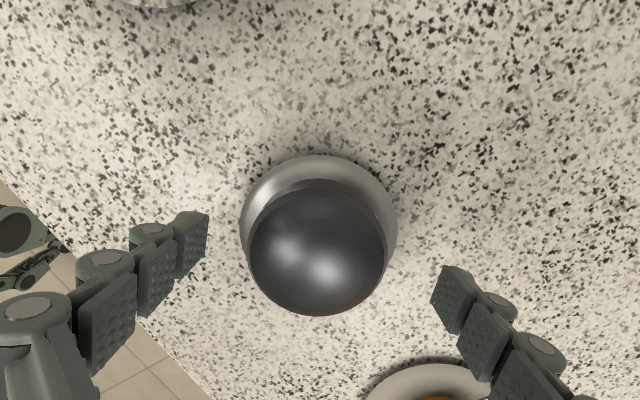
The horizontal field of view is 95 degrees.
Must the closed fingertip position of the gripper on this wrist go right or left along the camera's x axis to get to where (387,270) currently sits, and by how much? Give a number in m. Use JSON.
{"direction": "right", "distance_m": 0.044}

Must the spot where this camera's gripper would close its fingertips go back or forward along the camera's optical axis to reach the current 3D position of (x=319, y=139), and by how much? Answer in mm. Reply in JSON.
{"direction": "forward", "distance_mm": 29}

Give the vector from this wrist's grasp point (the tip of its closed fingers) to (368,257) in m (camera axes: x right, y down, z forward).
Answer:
(0.022, -0.001, -0.001)

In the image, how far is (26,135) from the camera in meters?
0.178

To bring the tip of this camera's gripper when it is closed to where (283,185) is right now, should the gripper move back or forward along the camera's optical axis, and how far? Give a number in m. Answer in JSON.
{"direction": "forward", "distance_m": 0.026}

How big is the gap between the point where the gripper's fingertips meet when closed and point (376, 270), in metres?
0.028

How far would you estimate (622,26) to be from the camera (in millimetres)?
155

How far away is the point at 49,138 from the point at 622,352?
16.39 inches

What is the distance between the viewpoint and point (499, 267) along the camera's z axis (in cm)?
19.8

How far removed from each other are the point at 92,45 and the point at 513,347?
243 millimetres

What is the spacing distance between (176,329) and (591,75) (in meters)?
0.310

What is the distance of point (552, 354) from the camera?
3.69 inches

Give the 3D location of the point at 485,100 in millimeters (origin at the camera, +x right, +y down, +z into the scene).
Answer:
(94, -57, 167)

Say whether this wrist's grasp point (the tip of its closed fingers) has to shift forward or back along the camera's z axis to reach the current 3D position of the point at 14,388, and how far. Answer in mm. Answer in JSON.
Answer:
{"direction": "back", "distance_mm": 89}

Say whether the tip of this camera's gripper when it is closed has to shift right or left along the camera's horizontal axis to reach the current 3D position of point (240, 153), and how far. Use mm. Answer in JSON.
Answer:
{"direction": "left", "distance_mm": 50}

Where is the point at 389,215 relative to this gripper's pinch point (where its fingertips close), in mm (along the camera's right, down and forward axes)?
(40, -20, 31)

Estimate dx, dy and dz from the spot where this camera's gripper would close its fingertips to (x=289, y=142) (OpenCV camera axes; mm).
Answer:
(-20, -64, 29)

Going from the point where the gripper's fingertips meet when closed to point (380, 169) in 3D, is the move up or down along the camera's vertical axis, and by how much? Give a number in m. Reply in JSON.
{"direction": "up", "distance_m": 0.048}

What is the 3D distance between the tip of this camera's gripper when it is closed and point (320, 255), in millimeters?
5

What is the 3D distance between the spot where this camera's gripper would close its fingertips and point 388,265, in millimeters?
70
